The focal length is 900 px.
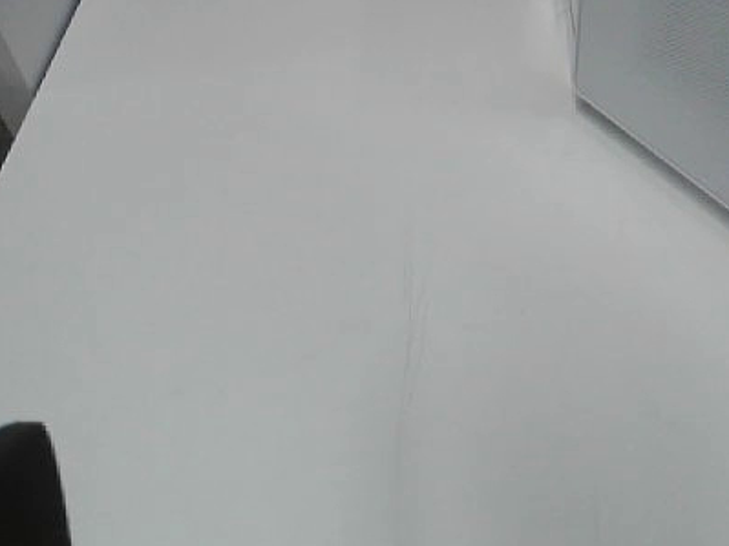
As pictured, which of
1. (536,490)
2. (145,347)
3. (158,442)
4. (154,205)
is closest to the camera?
(536,490)

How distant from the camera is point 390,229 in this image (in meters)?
0.499

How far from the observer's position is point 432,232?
493 millimetres

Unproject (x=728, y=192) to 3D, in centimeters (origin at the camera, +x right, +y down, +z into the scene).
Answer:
(19.0, -4.2, 46.1)

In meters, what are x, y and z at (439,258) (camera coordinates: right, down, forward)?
(0.040, -0.008, 0.481)

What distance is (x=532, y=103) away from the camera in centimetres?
55.1

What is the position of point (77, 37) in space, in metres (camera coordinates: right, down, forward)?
(-0.203, -0.168, 0.657)

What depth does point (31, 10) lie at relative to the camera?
24.61 inches

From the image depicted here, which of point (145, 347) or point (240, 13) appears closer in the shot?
point (145, 347)

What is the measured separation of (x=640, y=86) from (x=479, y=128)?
103 millimetres

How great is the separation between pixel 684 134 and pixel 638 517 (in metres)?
0.205

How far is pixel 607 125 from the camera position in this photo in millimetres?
530

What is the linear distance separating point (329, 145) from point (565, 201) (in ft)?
0.488

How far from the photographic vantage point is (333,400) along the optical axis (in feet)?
1.419

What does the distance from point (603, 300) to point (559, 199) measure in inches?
2.91

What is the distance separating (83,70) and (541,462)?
420 millimetres

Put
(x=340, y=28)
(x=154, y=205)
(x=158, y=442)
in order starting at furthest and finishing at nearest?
(x=340, y=28) → (x=154, y=205) → (x=158, y=442)

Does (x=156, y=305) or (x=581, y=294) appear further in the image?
(x=156, y=305)

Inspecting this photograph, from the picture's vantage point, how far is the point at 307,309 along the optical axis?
470mm

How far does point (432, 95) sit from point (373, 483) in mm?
266

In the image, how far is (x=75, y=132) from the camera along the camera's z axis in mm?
587

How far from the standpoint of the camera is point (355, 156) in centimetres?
54.0
